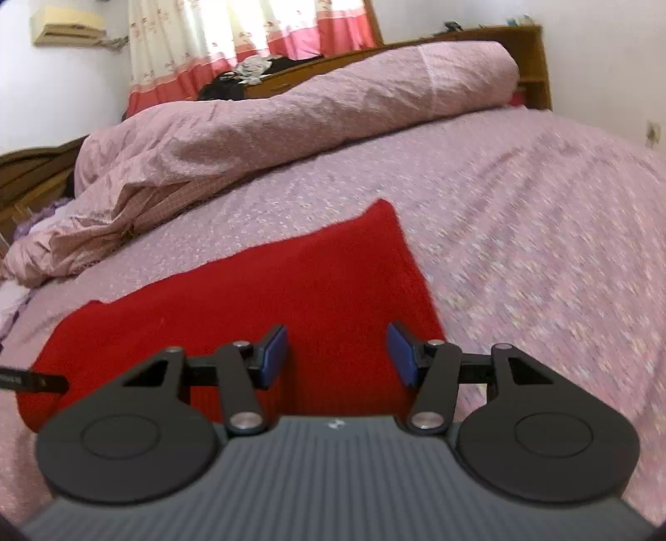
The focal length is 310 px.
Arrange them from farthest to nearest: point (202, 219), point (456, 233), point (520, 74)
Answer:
1. point (520, 74)
2. point (202, 219)
3. point (456, 233)

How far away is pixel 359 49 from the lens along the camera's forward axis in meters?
2.16

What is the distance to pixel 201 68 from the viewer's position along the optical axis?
209.0 cm

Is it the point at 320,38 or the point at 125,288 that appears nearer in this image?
the point at 125,288

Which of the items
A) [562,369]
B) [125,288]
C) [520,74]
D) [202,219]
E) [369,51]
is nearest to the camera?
[562,369]

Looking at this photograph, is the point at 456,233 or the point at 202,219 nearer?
the point at 456,233

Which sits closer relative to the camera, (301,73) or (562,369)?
(562,369)

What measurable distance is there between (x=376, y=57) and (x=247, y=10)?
2.20 m

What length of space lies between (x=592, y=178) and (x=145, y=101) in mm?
2861

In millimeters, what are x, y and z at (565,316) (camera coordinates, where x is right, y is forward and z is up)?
(148, 159, -40)

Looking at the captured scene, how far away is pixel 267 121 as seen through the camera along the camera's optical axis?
23.13 inches

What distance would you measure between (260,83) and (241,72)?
0.957ft

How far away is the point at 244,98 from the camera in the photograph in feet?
6.61

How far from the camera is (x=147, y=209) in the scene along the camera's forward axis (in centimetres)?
60.2

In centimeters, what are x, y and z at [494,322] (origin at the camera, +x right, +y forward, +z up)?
(10.1, 18.0, -4.3)

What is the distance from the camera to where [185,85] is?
208.4 centimetres

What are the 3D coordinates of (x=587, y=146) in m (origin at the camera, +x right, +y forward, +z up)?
(0.369, 0.324, 0.160)

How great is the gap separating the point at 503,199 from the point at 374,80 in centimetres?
47.5

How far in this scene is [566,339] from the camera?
0.480 feet

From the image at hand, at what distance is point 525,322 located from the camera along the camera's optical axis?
170 mm

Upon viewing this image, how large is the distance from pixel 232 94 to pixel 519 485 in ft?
8.06

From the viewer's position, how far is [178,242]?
19.42 inches
